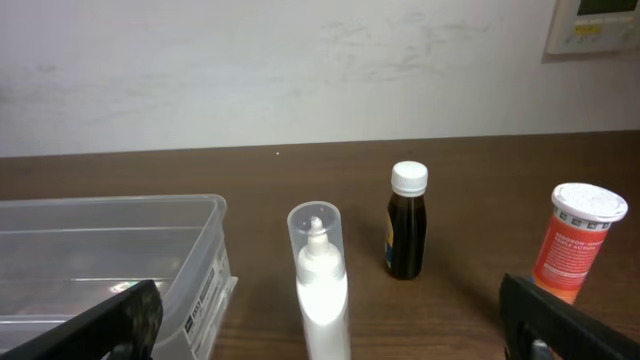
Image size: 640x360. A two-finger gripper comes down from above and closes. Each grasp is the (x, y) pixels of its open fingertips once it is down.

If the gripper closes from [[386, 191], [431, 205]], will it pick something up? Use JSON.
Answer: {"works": true}

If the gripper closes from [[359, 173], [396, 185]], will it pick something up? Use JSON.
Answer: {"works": false, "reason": "finger_hits_object"}

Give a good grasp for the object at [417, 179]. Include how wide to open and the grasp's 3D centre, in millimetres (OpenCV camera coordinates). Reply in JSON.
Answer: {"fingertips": [[378, 198], [436, 203]], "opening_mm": 51, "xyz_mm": [81, 19, 291]}

